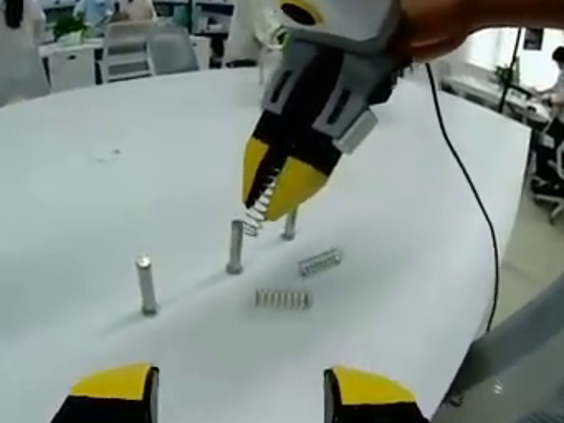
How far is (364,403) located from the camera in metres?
0.082

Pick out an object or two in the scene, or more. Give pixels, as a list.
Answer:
- held spring (257, 220)

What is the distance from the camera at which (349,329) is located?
0.983 feet

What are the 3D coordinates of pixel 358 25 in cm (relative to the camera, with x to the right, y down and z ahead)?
(4.5, -10.4, 17.5)

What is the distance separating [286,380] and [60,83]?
118.79 inches

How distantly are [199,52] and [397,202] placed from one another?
3093 mm

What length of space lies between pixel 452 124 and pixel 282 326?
41.62 inches

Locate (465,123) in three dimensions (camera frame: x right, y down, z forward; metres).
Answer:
(0.698, -0.328, 1.161)

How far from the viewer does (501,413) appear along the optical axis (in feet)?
0.772

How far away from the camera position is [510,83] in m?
2.285

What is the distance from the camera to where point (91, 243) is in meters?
0.346

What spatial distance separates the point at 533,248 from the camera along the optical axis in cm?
204.0

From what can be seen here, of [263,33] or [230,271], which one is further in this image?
[263,33]

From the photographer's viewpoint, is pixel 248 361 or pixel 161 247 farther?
pixel 161 247

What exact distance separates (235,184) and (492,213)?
1.456 feet

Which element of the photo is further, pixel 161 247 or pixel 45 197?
pixel 45 197

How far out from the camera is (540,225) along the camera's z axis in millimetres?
2343

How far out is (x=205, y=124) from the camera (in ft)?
2.369
